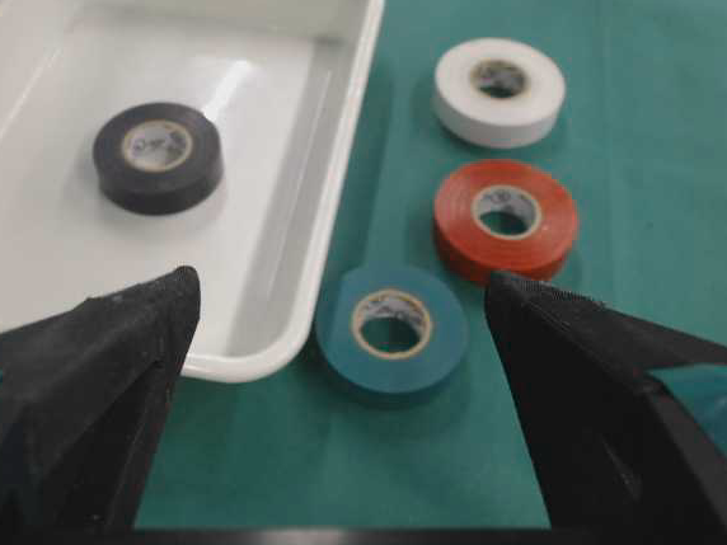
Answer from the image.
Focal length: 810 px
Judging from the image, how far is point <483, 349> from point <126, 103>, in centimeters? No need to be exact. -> 25 centimeters
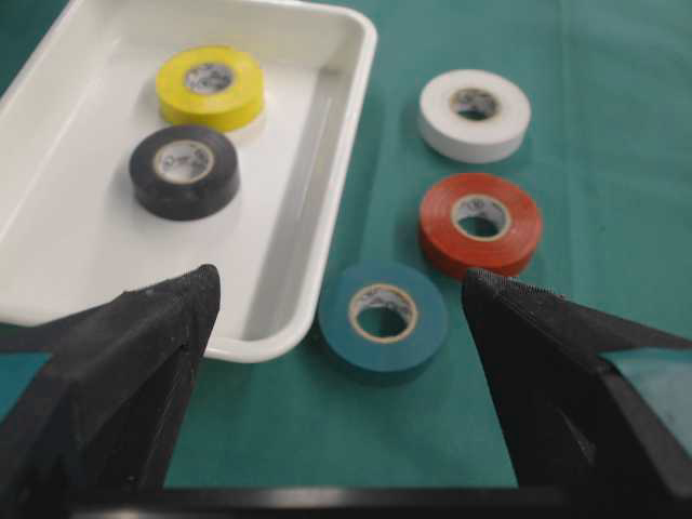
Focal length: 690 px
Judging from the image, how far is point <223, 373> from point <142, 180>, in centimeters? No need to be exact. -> 13 centimeters
